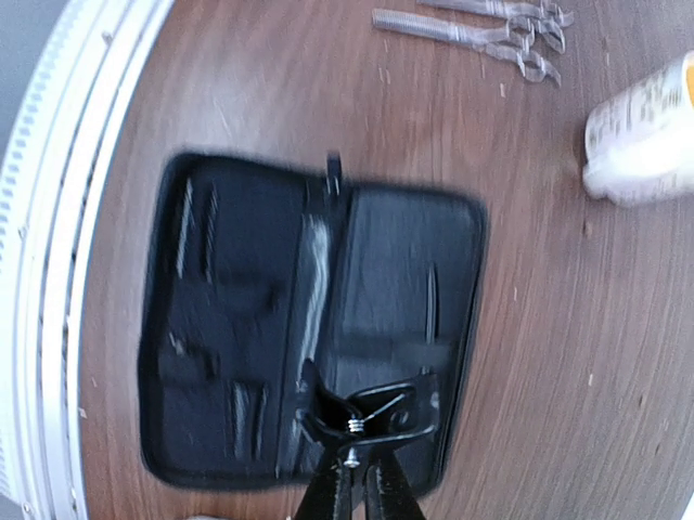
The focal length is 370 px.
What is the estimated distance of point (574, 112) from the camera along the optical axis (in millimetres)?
263

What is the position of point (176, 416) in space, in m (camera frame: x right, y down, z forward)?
(-0.111, 0.100, 0.198)

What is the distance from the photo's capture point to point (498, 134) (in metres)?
0.256

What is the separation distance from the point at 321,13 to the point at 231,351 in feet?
0.852

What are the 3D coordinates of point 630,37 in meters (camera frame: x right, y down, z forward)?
(0.311, -0.247, 0.277)

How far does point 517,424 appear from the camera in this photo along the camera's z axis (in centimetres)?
24.9

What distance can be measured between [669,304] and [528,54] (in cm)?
27.4

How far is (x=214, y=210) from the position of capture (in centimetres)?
20.9

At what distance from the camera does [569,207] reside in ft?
0.849

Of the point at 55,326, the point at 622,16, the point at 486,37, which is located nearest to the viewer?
the point at 55,326

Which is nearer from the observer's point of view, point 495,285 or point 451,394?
point 451,394

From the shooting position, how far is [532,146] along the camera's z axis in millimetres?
258

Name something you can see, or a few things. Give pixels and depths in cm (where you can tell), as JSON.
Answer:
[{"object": "small black spring clip", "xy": [374, 416]}, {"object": "open black zip case", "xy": [316, 326], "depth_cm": 23.0}]

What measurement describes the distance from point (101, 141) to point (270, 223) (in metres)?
0.160

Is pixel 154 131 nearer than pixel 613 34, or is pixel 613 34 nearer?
pixel 154 131

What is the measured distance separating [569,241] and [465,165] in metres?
0.106

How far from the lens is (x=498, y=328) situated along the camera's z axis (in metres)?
0.250

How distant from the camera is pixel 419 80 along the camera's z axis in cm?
25.2
